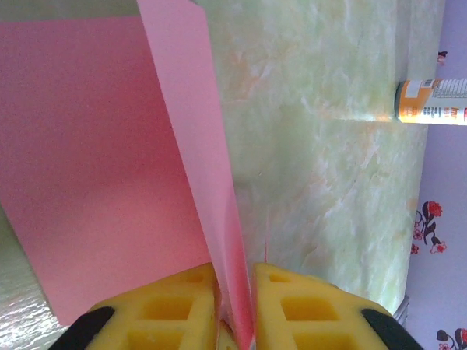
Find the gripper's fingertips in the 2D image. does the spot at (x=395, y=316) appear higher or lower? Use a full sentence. The spot at (x=395, y=316) is lower in the 2D image.
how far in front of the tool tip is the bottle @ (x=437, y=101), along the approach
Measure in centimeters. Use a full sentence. Along the tool axis, the bottle @ (x=437, y=101) sits beyond the tool tip by 27.5 cm.
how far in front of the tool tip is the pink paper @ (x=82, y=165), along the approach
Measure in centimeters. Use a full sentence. Along the tool axis, the pink paper @ (x=82, y=165) sits beyond the tool tip by 2.4 cm.
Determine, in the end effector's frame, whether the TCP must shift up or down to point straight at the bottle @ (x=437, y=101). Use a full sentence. In the gripper's own frame, pointing straight at the bottle @ (x=437, y=101) requires the gripper to move down.
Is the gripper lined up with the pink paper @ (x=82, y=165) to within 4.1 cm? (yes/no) No.
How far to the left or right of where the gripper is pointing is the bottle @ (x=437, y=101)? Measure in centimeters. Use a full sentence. Taken left-right from the claw, the bottle @ (x=437, y=101) is located 22.9 cm right.
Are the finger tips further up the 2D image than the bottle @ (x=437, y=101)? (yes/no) No.
